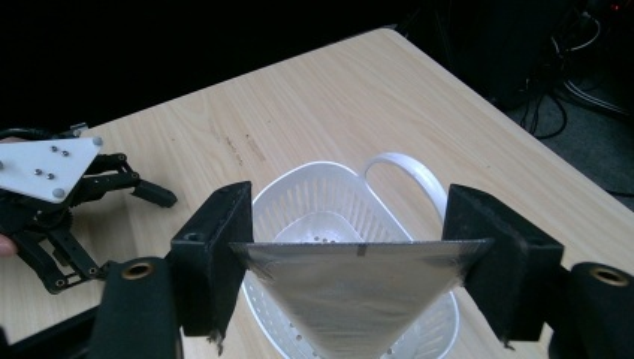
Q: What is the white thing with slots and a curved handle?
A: It is a basket.
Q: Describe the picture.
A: Two black gripper jaws hold a silvery-grey triangular item above a white basket on a light table, with another black gripper at the left.
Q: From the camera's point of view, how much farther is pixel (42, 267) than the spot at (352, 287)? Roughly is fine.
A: 0.17 m
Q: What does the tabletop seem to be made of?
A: It seems to be made of wood or a wood-look laminate.
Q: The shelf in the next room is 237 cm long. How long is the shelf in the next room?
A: 237 cm
